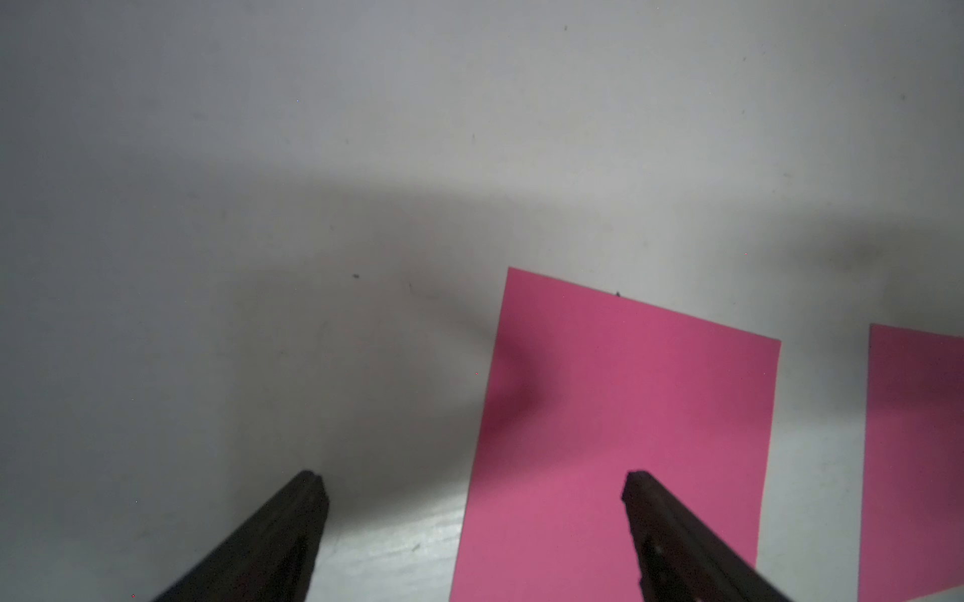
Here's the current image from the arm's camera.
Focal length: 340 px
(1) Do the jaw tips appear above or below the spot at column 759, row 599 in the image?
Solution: Above.
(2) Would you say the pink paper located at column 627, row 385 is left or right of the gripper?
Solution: Right.
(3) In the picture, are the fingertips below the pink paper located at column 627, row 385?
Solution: Yes.
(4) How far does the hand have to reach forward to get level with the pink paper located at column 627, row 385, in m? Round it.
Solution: 0.04 meters.
